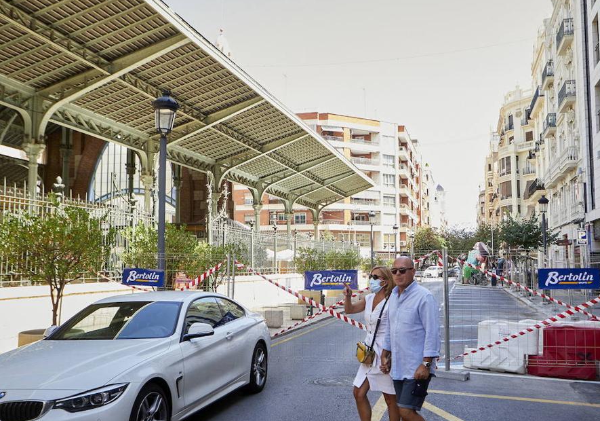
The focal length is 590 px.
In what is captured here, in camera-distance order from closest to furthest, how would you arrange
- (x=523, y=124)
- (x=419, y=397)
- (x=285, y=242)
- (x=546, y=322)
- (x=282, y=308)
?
(x=419, y=397)
(x=546, y=322)
(x=282, y=308)
(x=285, y=242)
(x=523, y=124)

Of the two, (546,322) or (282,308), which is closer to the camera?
(546,322)

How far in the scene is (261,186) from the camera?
31795 millimetres

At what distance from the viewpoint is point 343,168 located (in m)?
34.1

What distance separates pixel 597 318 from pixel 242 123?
55.4 feet

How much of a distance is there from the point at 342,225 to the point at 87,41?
209 ft

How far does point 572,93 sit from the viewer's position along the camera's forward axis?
35334 millimetres

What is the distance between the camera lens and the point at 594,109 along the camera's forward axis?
2752 centimetres

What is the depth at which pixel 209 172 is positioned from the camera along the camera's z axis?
2787 cm

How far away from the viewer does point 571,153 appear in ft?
116

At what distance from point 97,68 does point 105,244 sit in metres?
5.15

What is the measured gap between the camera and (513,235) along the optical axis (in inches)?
1480

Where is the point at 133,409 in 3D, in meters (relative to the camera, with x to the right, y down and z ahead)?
(-1.39, 1.66, 4.93)

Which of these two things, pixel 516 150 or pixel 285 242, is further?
pixel 516 150

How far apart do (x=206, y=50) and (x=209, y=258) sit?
5.87 meters

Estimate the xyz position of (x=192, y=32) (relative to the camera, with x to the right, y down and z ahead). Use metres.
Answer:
(-2.87, -4.74, 15.75)

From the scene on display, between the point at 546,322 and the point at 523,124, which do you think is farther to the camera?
the point at 523,124

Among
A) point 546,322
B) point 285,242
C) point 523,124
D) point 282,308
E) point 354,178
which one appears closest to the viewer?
point 546,322

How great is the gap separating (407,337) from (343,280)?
277 inches

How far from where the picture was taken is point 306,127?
2528cm

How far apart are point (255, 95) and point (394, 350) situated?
17160 millimetres

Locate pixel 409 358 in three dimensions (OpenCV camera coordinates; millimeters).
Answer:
(897, 1216, 4781)

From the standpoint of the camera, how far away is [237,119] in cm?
2287
